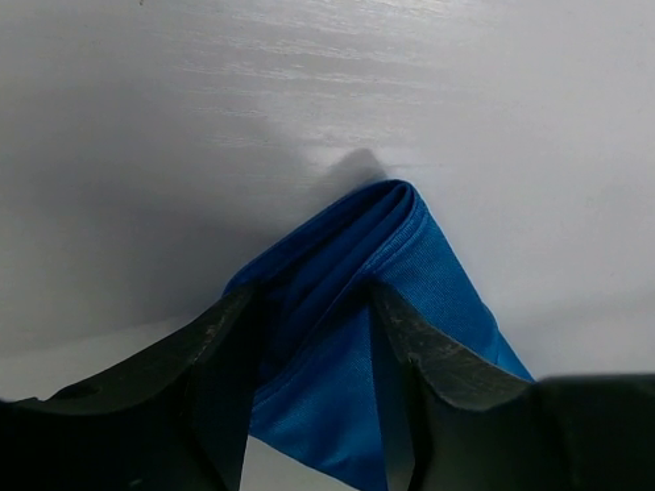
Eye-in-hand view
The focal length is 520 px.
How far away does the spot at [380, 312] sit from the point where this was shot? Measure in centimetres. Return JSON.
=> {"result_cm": 11.7}
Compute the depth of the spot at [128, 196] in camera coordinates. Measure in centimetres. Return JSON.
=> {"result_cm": 12.1}
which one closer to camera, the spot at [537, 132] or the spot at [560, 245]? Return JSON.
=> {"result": "spot at [537, 132]"}
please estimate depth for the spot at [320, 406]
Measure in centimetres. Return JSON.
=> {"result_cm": 16.7}
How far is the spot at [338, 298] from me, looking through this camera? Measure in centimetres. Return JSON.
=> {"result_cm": 14.7}
